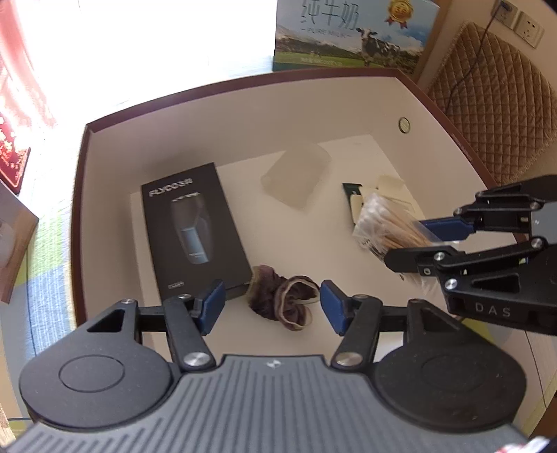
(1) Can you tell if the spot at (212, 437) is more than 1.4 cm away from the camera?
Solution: Yes
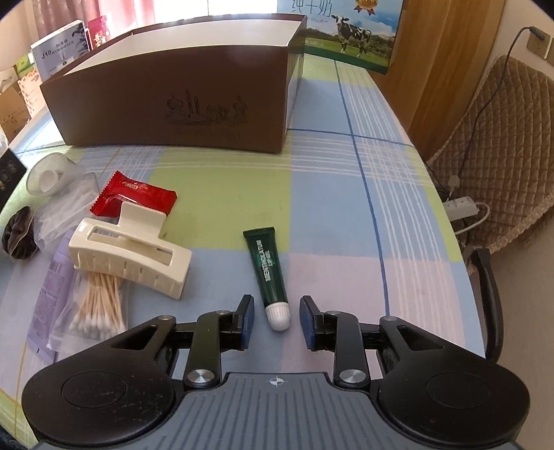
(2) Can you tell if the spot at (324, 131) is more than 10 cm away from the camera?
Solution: Yes
